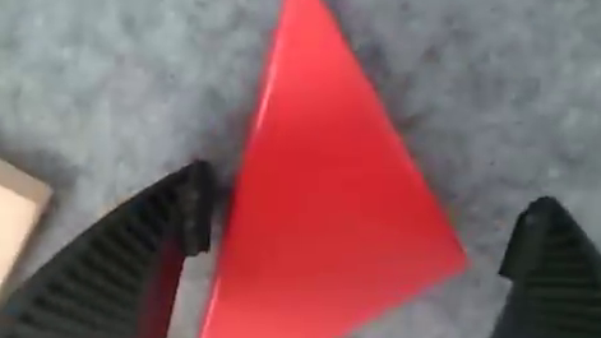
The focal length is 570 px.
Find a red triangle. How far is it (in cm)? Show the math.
Pixel: (340, 234)
Opposite edges: (239, 181), (454, 234)
Span in the image = √((454 − 239)² + (234 − 181)²) = 221 px
Physical span ≈ 4.6 cm
Distance = focal length × physical span / span in the image = 570 × 4.6 / 221 = 11.9 cm
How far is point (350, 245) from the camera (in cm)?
11.6
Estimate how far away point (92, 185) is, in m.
0.115
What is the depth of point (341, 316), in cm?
12.1
